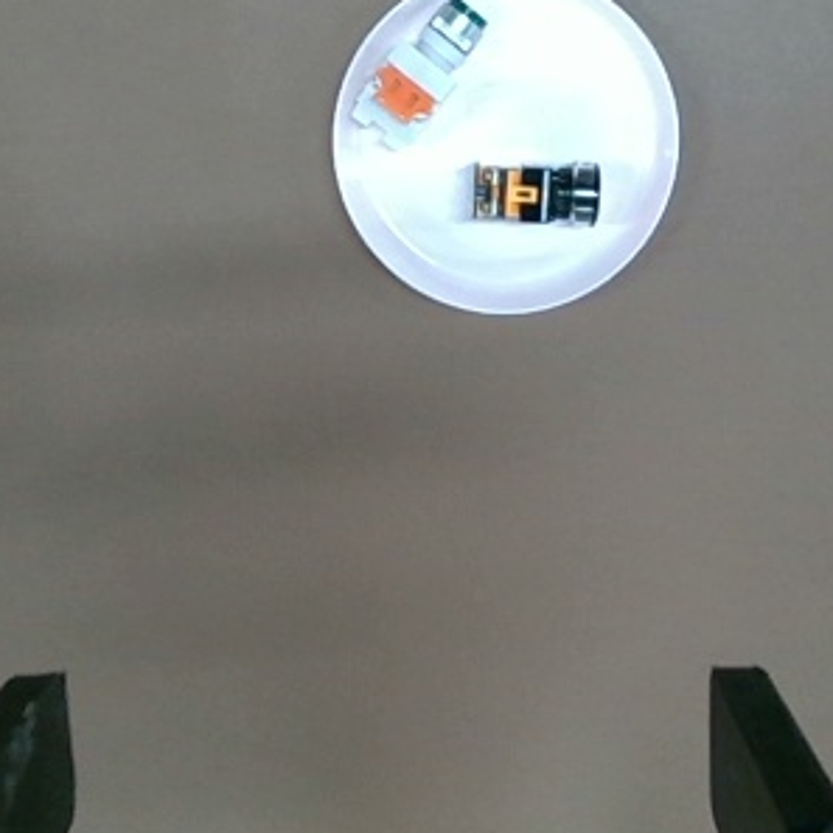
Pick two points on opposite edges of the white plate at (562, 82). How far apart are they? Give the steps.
Physical size ≈ 18.5 cm
Edge pixels: (332, 140), (677, 140)
Apparent size = 677 - 332 = 345 px
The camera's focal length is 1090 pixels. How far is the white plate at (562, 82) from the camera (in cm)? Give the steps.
Depth = focal length * physical size / apparent size = 1090 * 18.5 / 345 = 58.4 cm
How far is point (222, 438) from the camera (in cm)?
63.1
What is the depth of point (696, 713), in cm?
65.1
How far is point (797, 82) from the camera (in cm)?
58.5
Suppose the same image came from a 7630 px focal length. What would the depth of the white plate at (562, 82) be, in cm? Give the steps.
Depth = focal length * physical size / apparent size = 7630 * 18.5 / 345 = 409.1 cm
